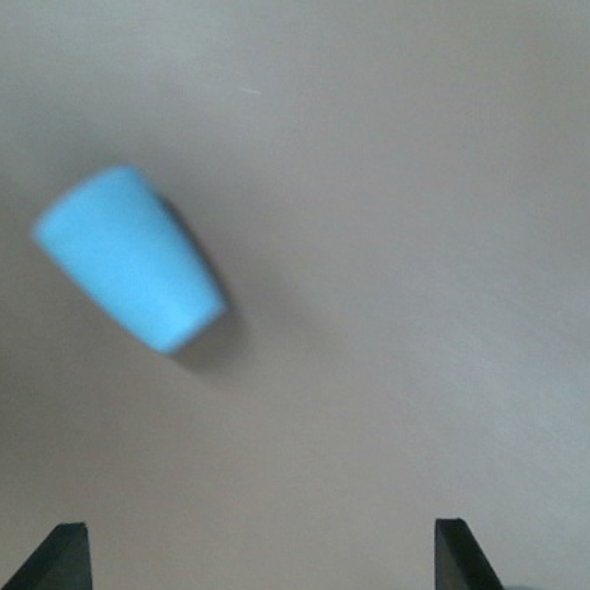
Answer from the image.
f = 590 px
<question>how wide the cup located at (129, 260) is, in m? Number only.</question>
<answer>0.071</answer>
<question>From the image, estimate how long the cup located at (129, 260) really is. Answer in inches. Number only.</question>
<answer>4.4</answer>
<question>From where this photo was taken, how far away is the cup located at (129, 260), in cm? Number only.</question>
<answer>35.0</answer>
